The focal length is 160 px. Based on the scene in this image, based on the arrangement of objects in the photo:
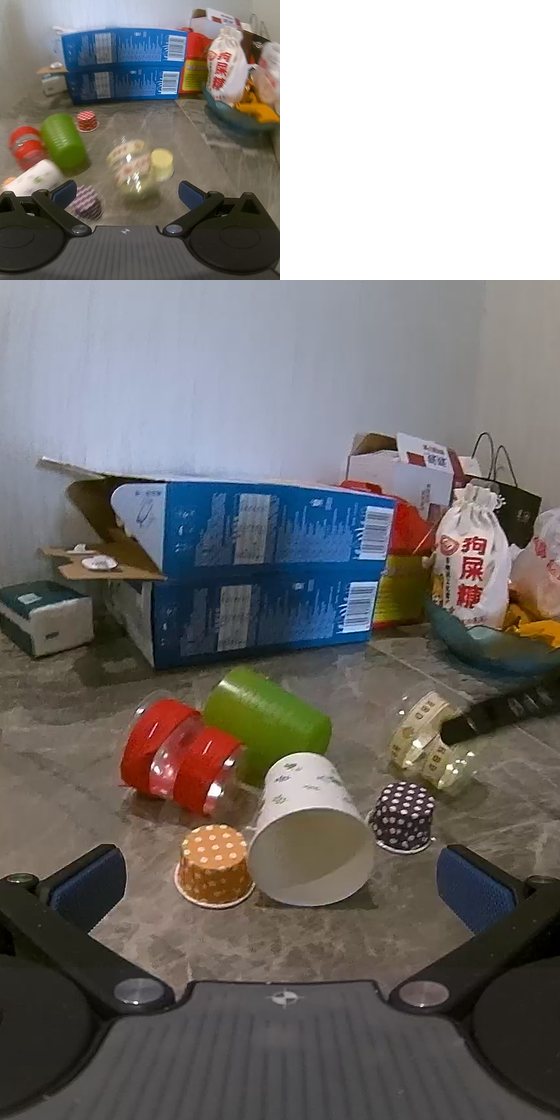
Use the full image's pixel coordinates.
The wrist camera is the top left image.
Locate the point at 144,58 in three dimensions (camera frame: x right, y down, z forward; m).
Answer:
(0.013, -0.205, 0.366)

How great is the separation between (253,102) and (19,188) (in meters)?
0.506

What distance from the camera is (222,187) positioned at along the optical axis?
0.235m

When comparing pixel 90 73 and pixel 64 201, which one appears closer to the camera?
pixel 64 201

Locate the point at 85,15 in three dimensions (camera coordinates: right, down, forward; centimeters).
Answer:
(-19.4, -47.5, 44.5)

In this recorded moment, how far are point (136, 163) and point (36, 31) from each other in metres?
0.649

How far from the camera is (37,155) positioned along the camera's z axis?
0.741 ft

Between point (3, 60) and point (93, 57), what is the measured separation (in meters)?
0.514

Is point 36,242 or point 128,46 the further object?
point 128,46

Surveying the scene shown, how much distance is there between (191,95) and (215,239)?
19.59 inches

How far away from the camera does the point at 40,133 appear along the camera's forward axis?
250mm

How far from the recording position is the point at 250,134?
34.2 centimetres

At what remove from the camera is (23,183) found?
0.521 feet

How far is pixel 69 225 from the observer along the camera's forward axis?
2.13 inches

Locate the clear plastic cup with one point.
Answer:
[130,164]

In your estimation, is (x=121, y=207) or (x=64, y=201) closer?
(x=64, y=201)

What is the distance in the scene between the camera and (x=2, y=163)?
253 mm

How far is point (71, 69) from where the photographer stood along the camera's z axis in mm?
347
